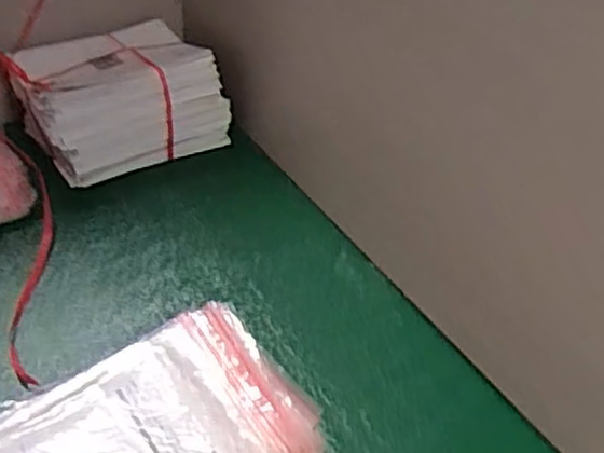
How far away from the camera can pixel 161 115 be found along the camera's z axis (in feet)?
3.125

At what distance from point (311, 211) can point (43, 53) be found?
39.5cm

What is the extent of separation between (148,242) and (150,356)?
0.239 m

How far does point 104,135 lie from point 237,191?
0.587 ft

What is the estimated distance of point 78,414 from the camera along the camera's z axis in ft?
2.217

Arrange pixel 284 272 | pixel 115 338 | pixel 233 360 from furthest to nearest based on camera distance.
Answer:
pixel 284 272 > pixel 115 338 > pixel 233 360

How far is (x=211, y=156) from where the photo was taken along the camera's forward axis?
3.414 feet

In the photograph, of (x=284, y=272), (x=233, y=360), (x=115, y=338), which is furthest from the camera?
(x=284, y=272)

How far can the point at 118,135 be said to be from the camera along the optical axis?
3.084 ft

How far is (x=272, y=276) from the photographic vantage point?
886 mm

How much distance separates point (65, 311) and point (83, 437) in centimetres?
19.2

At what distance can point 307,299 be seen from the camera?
2.857ft

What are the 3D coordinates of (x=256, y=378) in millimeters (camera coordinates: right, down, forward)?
(-39, 130, 683)

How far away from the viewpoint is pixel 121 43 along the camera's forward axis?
101.1 centimetres

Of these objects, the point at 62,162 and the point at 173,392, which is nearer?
the point at 173,392

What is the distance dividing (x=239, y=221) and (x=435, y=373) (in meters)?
0.318

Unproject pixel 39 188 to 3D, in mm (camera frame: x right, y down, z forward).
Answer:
(-296, -43, 904)

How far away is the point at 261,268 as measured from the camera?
897mm

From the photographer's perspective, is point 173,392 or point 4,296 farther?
point 4,296

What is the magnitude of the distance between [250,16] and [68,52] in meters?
0.280

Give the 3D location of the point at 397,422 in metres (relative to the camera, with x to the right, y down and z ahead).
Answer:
(0.092, 0.188, 0.760)

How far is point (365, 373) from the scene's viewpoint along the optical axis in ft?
2.605

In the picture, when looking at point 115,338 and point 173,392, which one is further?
point 115,338
